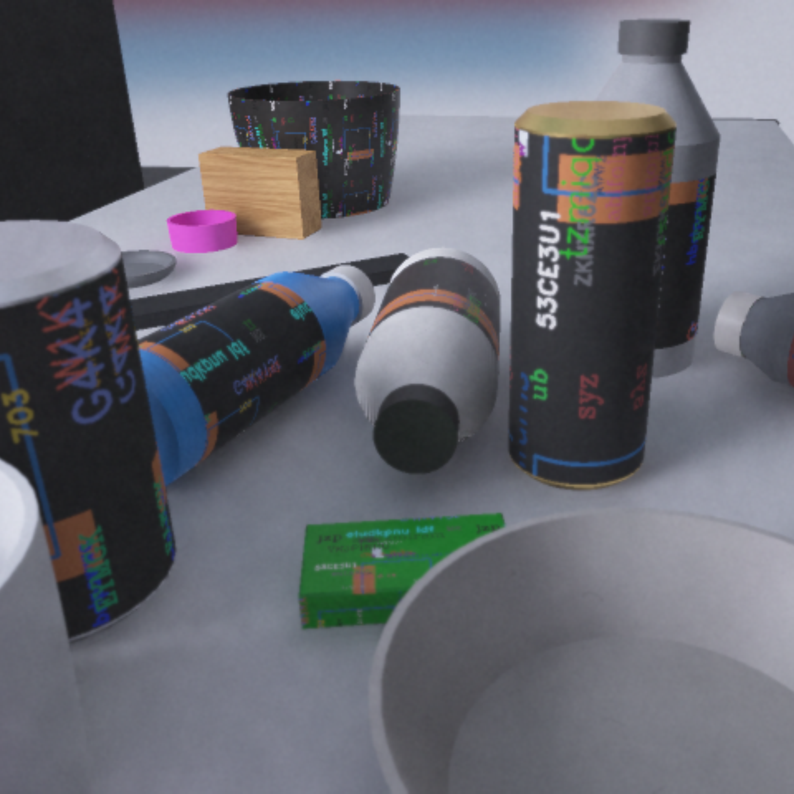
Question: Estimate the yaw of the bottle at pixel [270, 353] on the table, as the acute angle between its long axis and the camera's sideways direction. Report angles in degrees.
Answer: ~62 deg

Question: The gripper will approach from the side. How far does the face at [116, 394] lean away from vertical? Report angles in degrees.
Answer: ~0 deg

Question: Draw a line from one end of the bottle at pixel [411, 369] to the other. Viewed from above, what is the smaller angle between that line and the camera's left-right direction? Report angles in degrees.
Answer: ~83 deg

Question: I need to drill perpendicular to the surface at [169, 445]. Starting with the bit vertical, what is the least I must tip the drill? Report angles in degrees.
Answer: ~89 deg

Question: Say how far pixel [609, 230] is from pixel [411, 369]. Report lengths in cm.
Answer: ~9 centimeters

